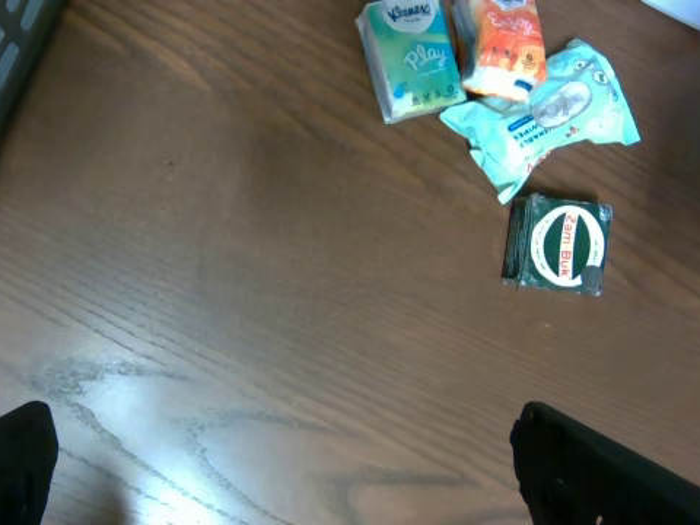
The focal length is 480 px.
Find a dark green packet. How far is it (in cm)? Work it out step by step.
Location: (557, 231)
Endpoints: (508, 237), (605, 250)
Size in pixels = √((605 - 508)² + (250 - 237)²) = 98 px
Physical size ≈ 6.5 cm
Depth = focal length × physical size / size in pixels = 480 × 6.5 / 98 = 31.8 cm
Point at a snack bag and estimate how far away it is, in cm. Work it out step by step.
Location: (499, 31)
Endpoints: (461, 53), (542, 46)
Size in pixels = √((542 - 461)² + (53 - 46)²) = 81 px
Physical size ≈ 4.8 cm
Depth = focal length × physical size / size in pixels = 480 × 4.8 / 81 = 28.4 cm
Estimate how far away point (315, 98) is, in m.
0.322
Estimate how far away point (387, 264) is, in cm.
33.2
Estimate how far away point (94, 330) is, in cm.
31.0
